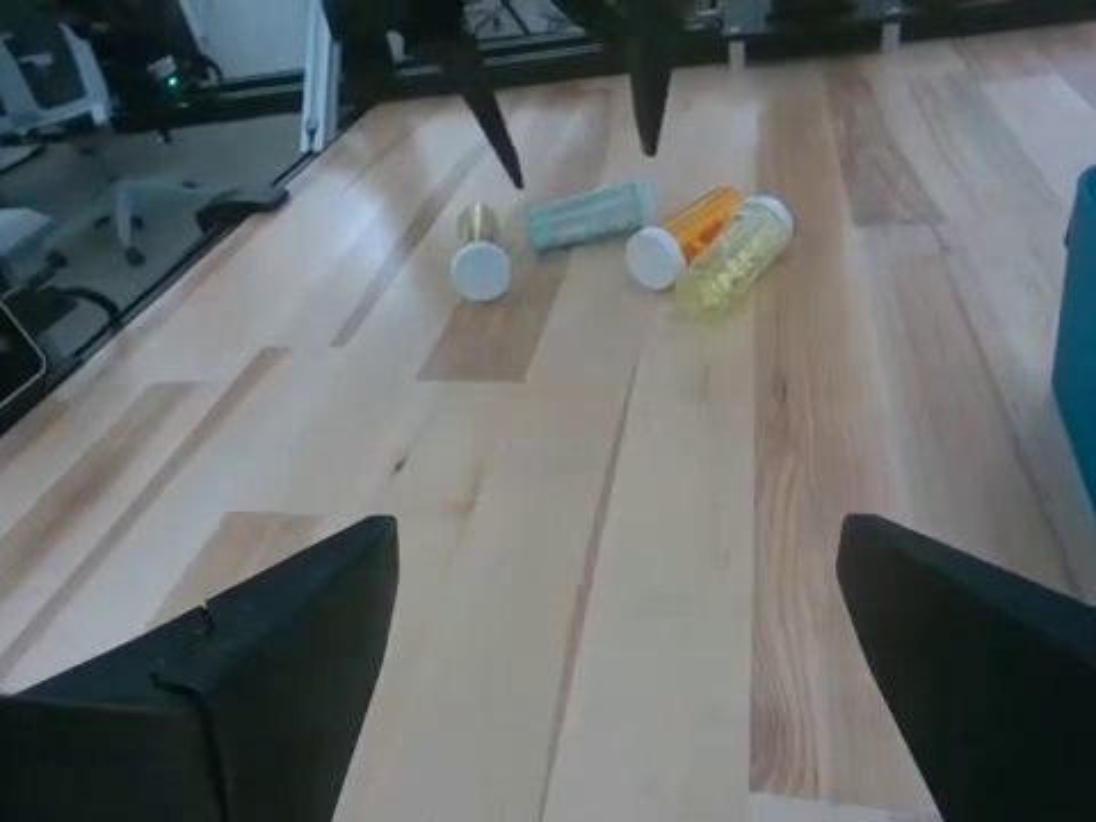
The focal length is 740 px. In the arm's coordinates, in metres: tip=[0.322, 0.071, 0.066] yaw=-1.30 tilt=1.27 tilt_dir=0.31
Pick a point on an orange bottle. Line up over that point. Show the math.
Orange bottle: pixel (663, 250)
Where the gripper would land: (649, 807)
Offset right in the image ~ 0.029 m
Offset up in the image ~ 0.213 m
Image right, in the arm's axes = (cos(yaw), sin(yaw)) = (cos(-1.30), sin(-1.30)) = (0.267, -0.964)
Image up, in the arm's axes = (-sin(yaw), cos(yaw)) = (0.964, 0.267)
Move = offset right * image right + offset up * image up = 0.029 * (0.267, -0.964) + 0.213 * (0.964, 0.267) = (0.213, 0.029) m
New position = tip + move = (0.322, 0.071) + (0.213, 0.029) = (0.535, 0.100) m
Length of the move = sqrt(0.213**2 + 0.029**2) = 0.215 m
Already lined up (within 0.02 m)? 0.215 >= 0.02, so no
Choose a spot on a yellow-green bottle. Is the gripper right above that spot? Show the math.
Yellow-green bottle: pixel (727, 266)
Where the gripper would land: (649, 807)
Offset right in the image ~ 0.054 m
Offset up in the image ~ 0.203 m
Image right, in the arm's axes = (cos(yaw), sin(yaw)) = (cos(-1.30), sin(-1.30)) = (0.267, -0.964)
Image up, in the arm's axes = (-sin(yaw), cos(yaw)) = (0.964, 0.267)
Move = offset right * image right + offset up * image up = 0.054 * (0.267, -0.964) + 0.203 * (0.964, 0.267) = (0.210, 0.002) m
New position = tip + move = (0.322, 0.071) + (0.210, 0.002) = (0.532, 0.073) m
Length of the move = sqrt(0.210**2 + 0.002**2) = 0.210 m
Lined up (within 0.02 m)? 0.210 >= 0.02, so no
